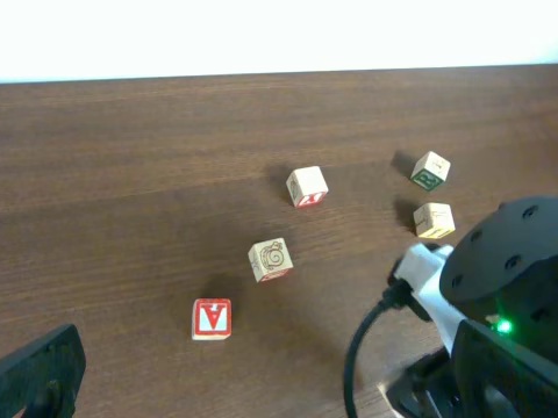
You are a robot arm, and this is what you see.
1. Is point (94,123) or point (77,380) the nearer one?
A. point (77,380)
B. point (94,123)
A
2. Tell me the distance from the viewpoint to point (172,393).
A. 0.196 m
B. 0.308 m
B
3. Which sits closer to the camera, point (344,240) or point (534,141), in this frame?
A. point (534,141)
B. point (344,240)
B
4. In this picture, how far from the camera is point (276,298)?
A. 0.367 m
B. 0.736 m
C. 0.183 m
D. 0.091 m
A
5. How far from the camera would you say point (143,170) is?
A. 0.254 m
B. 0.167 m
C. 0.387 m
C
